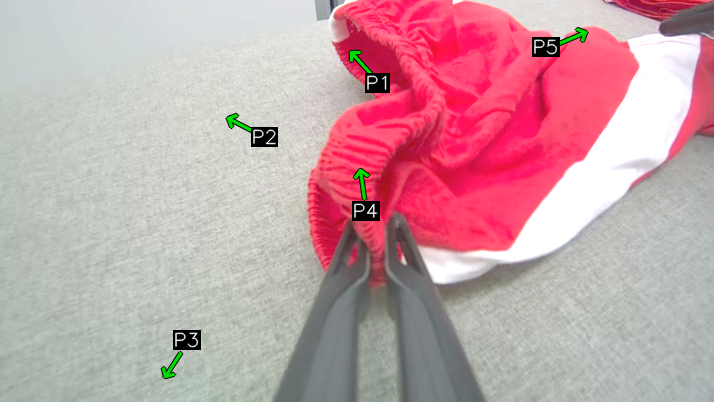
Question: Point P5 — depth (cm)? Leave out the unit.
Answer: 17.9

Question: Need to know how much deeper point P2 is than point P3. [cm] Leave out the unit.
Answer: 9.5

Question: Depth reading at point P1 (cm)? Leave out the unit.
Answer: 18.9

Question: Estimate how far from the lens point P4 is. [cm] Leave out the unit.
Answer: 9.4

